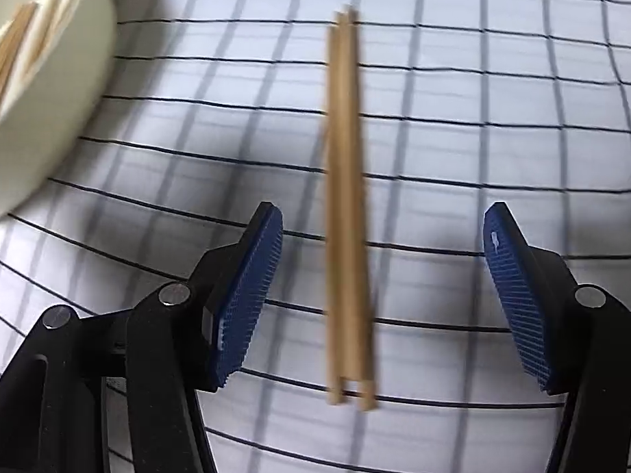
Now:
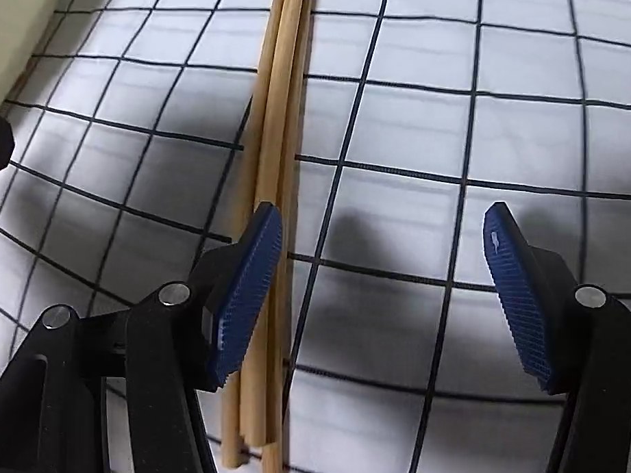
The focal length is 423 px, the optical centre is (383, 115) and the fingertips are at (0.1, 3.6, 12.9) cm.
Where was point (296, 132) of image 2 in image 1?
[357, 157]
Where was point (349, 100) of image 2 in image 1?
[394, 133]
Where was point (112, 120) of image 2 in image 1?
[200, 153]
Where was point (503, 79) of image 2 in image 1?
[505, 113]
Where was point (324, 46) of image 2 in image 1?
[371, 92]
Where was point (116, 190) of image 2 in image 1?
[209, 209]
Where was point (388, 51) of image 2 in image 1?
[419, 96]
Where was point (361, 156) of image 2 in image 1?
[407, 172]
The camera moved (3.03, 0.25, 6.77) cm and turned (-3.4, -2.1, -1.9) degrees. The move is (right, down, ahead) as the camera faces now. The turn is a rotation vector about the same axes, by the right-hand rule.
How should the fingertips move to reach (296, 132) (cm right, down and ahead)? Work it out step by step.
Same point in image 1: (357, 157)
Lens distortion: small
Corrected for the turn = (357, 157) rotated by (3.4, 2.1, 1.9) degrees = (372, 131)
Parallax in x = 372 - 296 = 76 px
Pixels from centre = 372 - 383 = -11 px
Depth = (focal length * move right - pixels from centre * move ahead) / parallax = (423 * 3.03 - (-11) * 6.77) / 76 = (1281.69 - (-74.47)) / 76 = 1356.16 / 76 = 17.8 cm
Right of the camera = (x - centre x) * depth / focal length = (296 - 383) * 17.8 / 423 = -3.7 cm
Down from the camera = (y - centre y) * depth / focal length = (132 - 115) * 17.8 / 423 = 0.7 cm
Offset = (right, down, depth) - fingertips = (-3.7, 0.7, 17.8) - (0.1, 3.6, 12.9) = (-3.8, -2.9, 4.9) cm
If I closed now, would that point be between the fingertips? no
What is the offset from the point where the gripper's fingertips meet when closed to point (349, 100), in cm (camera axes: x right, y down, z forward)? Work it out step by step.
Same point in image 1: (394, 133)
Lens distortion: small
Corrected for the turn = (394, 133) rotated by (3.4, 2.1, 1.9) degrees = (409, 109)
Parallax in x = 409 - 349 = 60 px
Pixels from centre = 409 - 383 = 26 px
Depth = (focal length * move right - pixels from centre * move ahead) / parallax = (423 * 3.03 - 26 * 6.77) / 60 = (1281.69 - 176.02) / 60 = 1105.67 / 60 = 18.4 cm
Right of the camera = (x - centre x) * depth / focal length = (349 - 383) * 18.4 / 423 = -1.5 cm
Down from the camera = (y - centre y) * depth / focal length = (100 - 115) * 18.4 / 423 = -0.7 cm
Offset = (right, down, depth) - fingertips = (-1.5, -0.7, 18.4) - (0.1, 3.6, 12.9) = (-1.6, -4.3, 5.5) cm
If I closed now, would that point be between the fingertips? no
